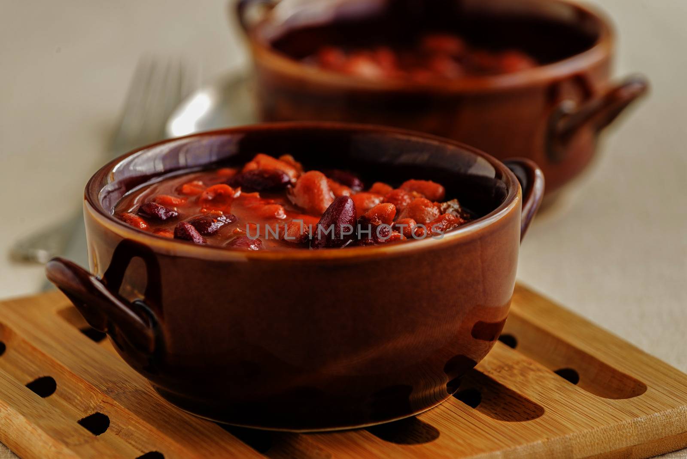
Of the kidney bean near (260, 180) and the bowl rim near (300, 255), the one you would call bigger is the bowl rim.
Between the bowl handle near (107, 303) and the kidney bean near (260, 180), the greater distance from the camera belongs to the kidney bean.
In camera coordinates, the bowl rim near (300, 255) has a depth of 359mm.
